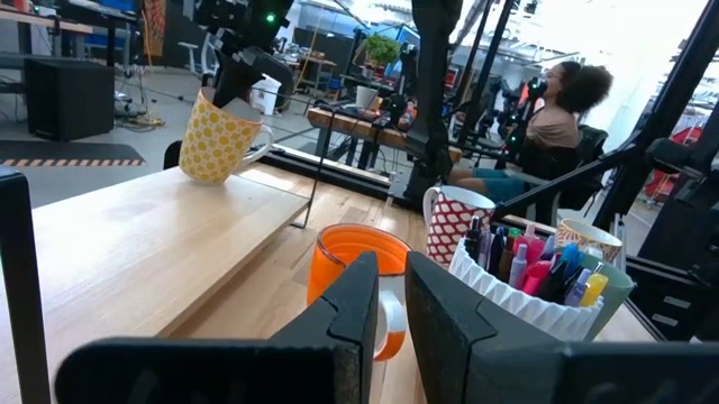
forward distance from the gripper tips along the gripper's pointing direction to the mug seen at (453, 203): 15.6 in
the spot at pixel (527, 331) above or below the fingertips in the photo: Below
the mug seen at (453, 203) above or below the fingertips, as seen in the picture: Above
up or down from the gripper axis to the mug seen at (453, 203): Down
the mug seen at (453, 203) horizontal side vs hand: Right
